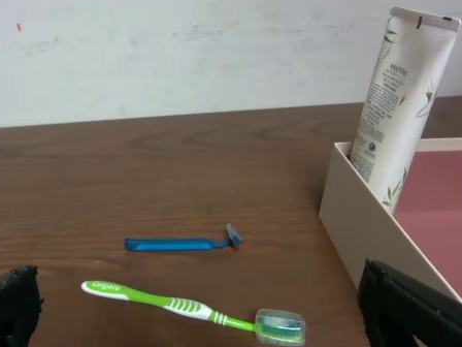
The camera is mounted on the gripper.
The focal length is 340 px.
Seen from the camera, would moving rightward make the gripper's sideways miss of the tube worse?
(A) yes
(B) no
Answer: B
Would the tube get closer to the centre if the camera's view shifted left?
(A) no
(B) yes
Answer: A
